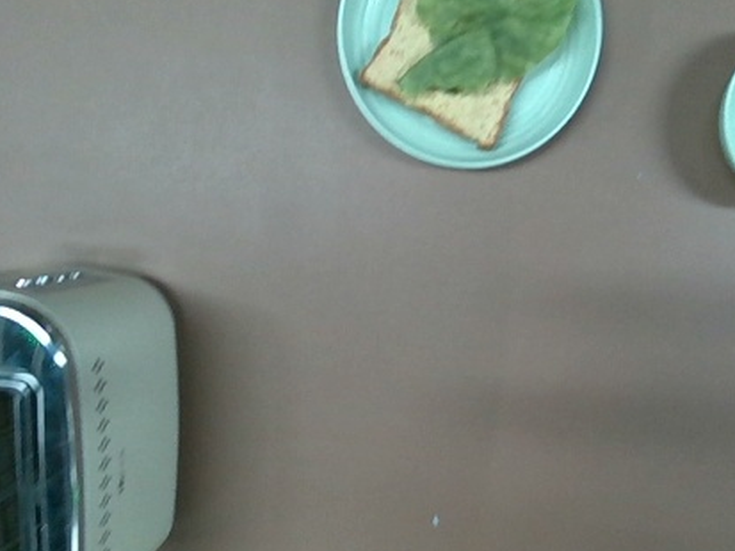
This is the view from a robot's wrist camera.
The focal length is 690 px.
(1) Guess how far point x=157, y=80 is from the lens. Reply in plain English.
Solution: Close to 58.5 centimetres.
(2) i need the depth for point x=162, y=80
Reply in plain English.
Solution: Roughly 58.5 centimetres from the viewpoint.
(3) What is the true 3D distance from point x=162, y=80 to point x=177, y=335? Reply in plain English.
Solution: Straight line: 20.6 centimetres.
